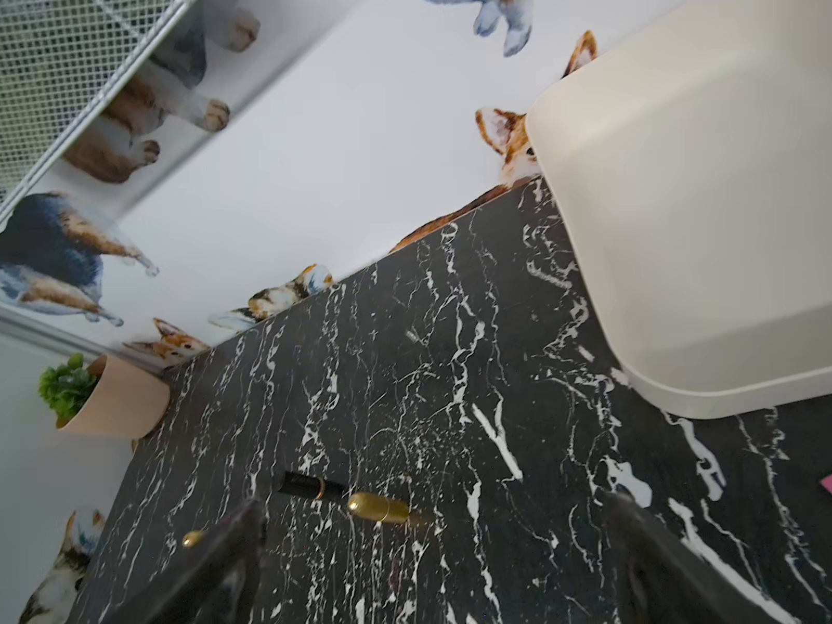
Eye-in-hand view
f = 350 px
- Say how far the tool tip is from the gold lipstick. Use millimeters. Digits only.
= 239
